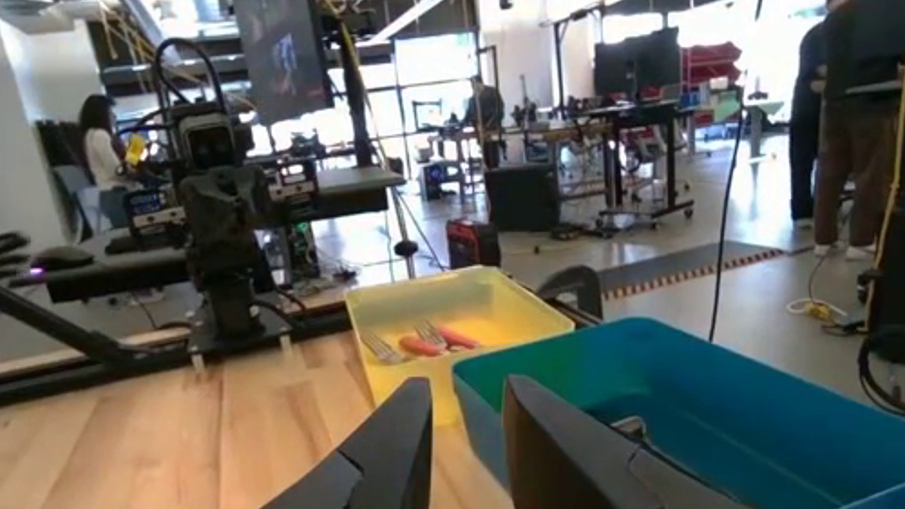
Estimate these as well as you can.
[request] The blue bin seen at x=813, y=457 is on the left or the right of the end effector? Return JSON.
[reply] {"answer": "right"}
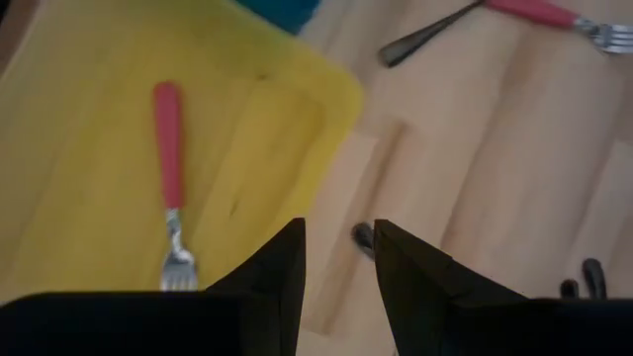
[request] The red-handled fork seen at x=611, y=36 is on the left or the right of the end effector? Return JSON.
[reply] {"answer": "right"}
